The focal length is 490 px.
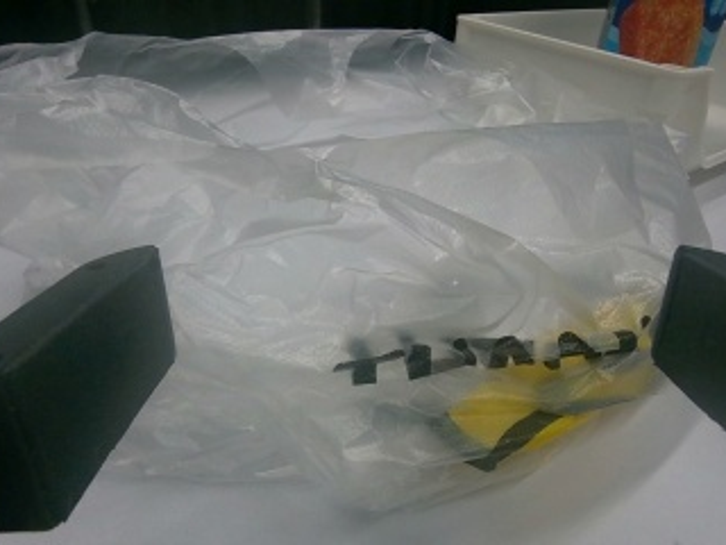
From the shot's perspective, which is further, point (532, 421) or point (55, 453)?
point (532, 421)

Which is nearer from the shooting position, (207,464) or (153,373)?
(153,373)

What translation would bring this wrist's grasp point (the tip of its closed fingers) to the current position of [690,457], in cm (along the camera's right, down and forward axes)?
(9.9, 6.1, 5.2)

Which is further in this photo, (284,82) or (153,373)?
(284,82)

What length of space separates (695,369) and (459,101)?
26.5 centimetres

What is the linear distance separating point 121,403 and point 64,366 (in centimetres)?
1.3

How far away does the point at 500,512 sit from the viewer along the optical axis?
143 millimetres

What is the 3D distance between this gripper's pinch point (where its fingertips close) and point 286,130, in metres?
0.186

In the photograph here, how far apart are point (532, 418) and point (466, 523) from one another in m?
0.058

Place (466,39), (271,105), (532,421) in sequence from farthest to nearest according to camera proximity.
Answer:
(466,39) → (271,105) → (532,421)

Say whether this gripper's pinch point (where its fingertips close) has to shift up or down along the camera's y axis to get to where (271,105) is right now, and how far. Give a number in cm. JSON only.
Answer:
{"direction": "up", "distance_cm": 8.9}

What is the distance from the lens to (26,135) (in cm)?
10.5

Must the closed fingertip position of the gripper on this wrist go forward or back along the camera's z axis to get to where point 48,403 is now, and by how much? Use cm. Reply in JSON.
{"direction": "back", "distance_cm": 5.3}

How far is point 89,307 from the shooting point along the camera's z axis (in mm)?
65

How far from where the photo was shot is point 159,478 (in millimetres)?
145

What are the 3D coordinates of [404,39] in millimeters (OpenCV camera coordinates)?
(27, -150, 316)

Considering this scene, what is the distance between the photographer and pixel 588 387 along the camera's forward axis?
0.341 feet

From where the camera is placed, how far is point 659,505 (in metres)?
0.148

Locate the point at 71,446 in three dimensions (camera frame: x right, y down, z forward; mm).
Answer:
(-36, 22, 62)

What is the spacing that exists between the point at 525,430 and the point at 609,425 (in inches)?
3.74

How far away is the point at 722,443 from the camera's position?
16.9 centimetres

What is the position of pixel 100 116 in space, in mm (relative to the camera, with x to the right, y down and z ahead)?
(-56, -33, 106)

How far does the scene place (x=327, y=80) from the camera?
286 millimetres

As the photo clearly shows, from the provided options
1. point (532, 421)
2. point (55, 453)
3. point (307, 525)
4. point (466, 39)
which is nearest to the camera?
point (55, 453)

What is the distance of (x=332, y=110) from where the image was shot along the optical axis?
29.4 cm

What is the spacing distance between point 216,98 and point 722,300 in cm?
23.4

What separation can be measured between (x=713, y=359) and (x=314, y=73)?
0.252m
